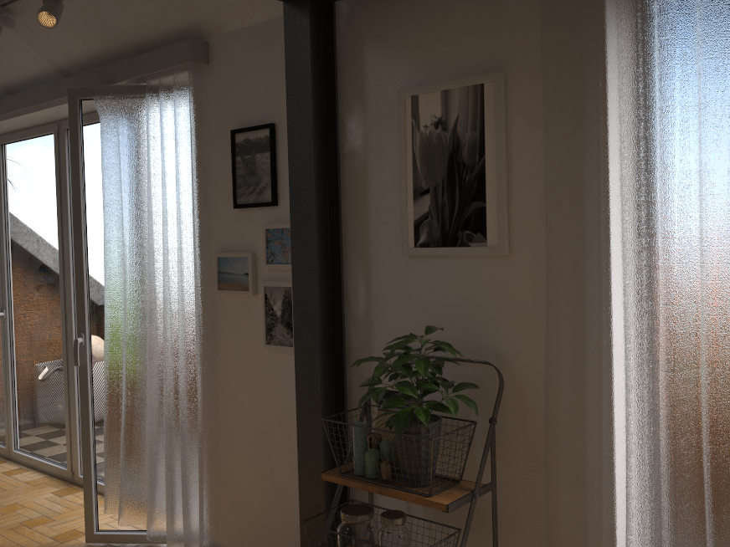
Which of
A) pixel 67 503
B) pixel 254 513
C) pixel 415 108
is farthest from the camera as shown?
pixel 67 503

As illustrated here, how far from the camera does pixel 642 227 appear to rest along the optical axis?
6.58 ft

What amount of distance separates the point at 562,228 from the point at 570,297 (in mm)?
204

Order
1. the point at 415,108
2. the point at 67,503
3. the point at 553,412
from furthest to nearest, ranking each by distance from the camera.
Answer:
the point at 67,503 → the point at 415,108 → the point at 553,412

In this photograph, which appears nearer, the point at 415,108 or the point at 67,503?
the point at 415,108

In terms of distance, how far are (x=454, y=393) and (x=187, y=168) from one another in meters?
1.65

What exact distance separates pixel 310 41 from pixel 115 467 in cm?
229

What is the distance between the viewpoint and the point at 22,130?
4.92 m

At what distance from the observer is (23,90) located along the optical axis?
4357 mm

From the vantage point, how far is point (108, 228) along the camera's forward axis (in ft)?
11.8

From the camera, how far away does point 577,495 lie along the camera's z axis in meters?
2.20

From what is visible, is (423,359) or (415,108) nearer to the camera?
(423,359)

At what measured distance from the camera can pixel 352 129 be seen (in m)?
2.73

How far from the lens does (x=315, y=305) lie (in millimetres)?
2666

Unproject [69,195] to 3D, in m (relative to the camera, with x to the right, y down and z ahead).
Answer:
(-1.80, -0.48, 4.57)

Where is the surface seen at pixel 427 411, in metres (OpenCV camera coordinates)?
(0.18, 0.40, 2.16)

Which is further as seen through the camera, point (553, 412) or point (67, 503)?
point (67, 503)

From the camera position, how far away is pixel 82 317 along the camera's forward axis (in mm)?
3672

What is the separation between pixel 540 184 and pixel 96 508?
2.79m

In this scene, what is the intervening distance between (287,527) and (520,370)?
4.37 feet

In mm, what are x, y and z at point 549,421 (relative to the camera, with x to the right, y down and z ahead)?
(548, 441, 2197)

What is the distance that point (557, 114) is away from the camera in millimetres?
2144

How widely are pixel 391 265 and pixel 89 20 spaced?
2.01m
